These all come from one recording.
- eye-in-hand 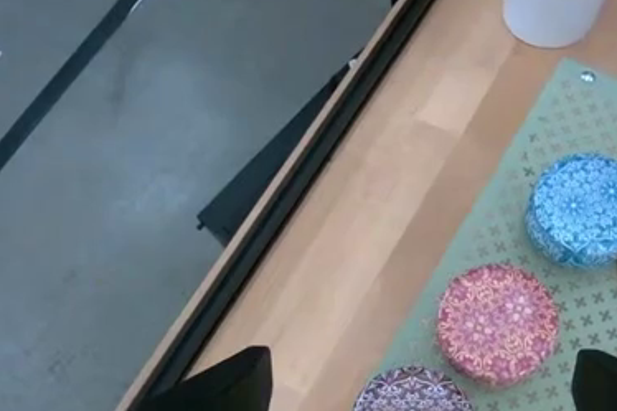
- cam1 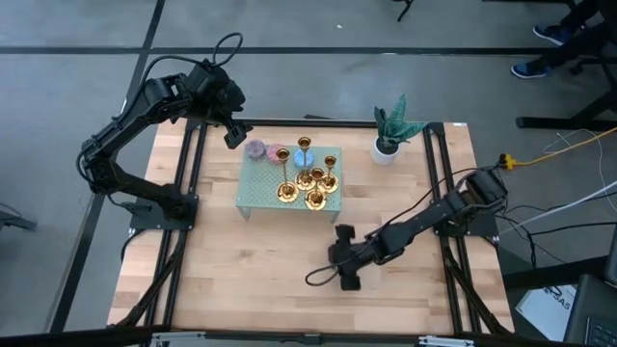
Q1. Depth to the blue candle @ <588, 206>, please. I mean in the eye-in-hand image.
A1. ~296 mm.

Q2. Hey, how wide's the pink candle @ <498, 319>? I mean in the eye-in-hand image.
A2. ~62 mm.

